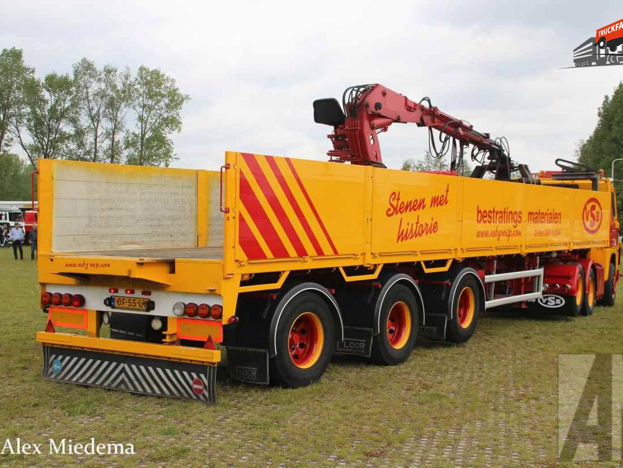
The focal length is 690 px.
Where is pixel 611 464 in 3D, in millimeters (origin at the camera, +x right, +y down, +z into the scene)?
(2218, 1699, 5089)

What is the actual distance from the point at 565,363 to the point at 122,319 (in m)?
5.50

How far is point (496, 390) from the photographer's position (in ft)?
24.0

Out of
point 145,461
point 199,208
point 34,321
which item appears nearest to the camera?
point 145,461

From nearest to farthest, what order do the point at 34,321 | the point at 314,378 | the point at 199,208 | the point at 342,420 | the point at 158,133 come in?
the point at 342,420 < the point at 314,378 < the point at 199,208 < the point at 34,321 < the point at 158,133

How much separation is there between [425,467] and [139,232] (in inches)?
193

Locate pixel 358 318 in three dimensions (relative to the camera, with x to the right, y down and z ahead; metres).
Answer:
(0.57, 1.01, 8.25)

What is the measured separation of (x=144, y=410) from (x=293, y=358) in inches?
65.1

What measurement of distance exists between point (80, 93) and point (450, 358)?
169 ft

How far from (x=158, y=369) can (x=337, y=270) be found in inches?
87.3

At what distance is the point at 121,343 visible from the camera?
6774 millimetres

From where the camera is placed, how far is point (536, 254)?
1268 centimetres

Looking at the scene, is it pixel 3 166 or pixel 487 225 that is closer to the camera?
pixel 487 225

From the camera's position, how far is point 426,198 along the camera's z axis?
888cm

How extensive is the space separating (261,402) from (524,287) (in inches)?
289

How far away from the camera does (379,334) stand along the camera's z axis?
324 inches

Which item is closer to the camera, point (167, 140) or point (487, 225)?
point (487, 225)

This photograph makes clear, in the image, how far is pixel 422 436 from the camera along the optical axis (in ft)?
18.7

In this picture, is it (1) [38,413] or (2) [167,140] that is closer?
(1) [38,413]

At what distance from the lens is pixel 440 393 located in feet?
23.5

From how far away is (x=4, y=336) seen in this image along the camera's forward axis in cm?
997

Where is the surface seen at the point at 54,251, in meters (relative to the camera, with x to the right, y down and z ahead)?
(-2.73, 0.19, 7.43)

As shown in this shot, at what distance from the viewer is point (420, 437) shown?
569cm
